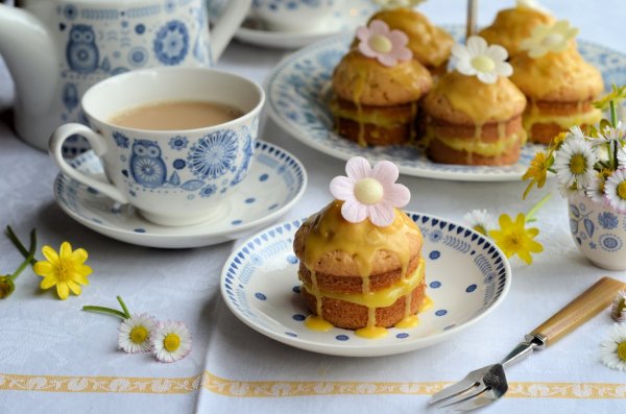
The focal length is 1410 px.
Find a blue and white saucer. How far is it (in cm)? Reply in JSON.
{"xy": [446, 277], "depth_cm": 76.8}
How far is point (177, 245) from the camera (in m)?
0.81
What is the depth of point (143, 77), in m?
0.87
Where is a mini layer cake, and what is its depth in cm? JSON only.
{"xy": [362, 258], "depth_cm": 71.4}
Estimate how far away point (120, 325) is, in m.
0.75
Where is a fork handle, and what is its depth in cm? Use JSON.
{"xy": [578, 311], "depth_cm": 74.4}
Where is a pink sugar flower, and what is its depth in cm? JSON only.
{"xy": [369, 192], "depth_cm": 72.0}
